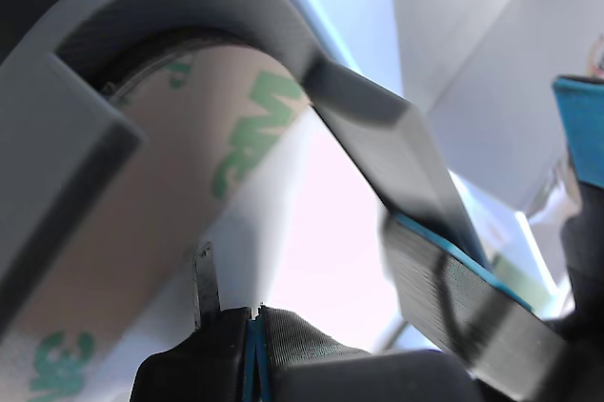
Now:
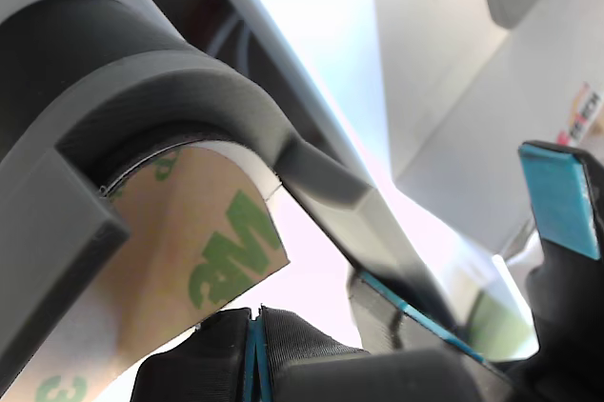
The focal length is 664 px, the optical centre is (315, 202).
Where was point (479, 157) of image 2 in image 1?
[496, 111]
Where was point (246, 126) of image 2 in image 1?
[269, 38]
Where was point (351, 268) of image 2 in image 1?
[383, 209]
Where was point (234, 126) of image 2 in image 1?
[256, 37]
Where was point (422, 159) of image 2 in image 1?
[437, 114]
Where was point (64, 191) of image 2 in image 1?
[62, 96]
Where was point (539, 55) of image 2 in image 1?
[553, 8]
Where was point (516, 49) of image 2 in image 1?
[529, 2]
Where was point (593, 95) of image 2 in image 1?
out of view
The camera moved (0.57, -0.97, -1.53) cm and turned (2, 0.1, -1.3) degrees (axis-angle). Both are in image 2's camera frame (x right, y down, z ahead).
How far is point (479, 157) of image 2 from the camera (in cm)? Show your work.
Same point in image 1: (496, 111)
Lens distortion: too large to triangulate
Depth ≈ 34.1 cm
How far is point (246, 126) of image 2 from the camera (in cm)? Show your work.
Same point in image 1: (269, 38)
Lens distortion: small
Without the rotation = (269, 38) rotated by (-2, -0.1, 1.3) degrees = (272, 61)
Parallax in y = 61 - 126 = -65 px
Pixels from centre = 61 - 202 = -141 px
Depth = (focal length · move down - pixels from centre · move ahead) / parallax = (664 · (-0.97) - (-141) · (-1.53)) / (-65) = (-644.08 - 215.73) / (-65) = -859.81 / (-65) = 13.2 cm
